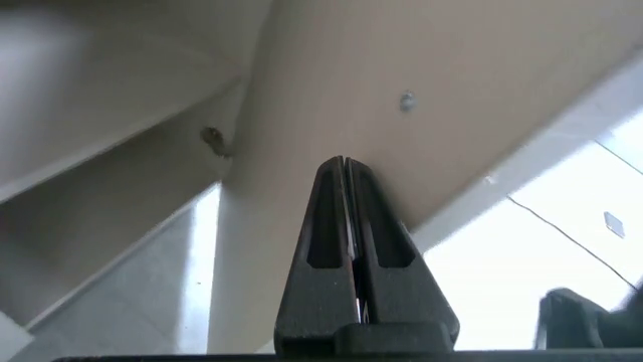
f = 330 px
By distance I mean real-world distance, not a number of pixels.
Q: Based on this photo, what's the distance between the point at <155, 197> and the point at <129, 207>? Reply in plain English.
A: A straight line from the point at <155, 197> to the point at <129, 207> would be 0.047 m long.
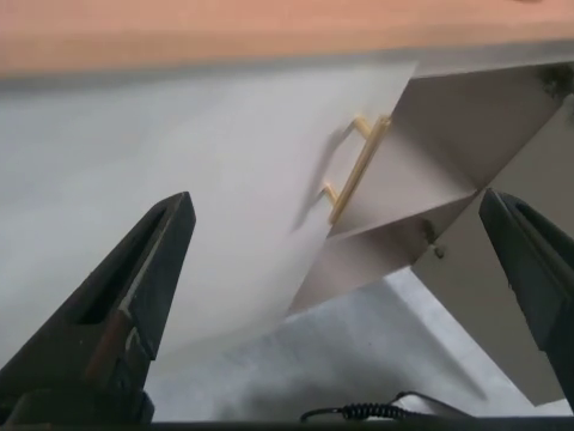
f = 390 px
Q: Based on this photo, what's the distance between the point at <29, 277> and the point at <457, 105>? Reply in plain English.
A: A straight line from the point at <29, 277> to the point at <457, 105> would be 0.704 m long.
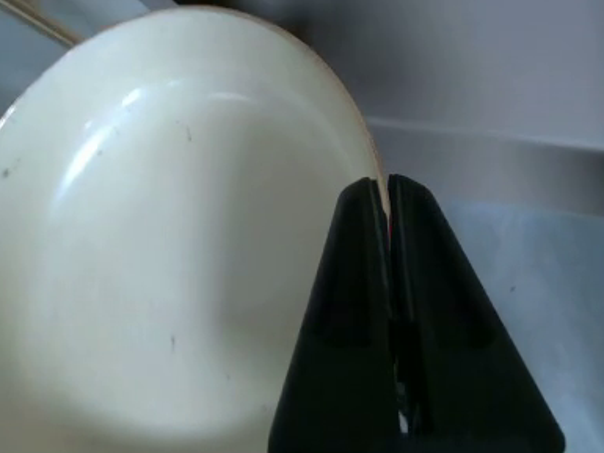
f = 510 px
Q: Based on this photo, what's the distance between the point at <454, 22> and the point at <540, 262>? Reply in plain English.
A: A straight line from the point at <454, 22> to the point at <540, 262> would be 0.433 m long.
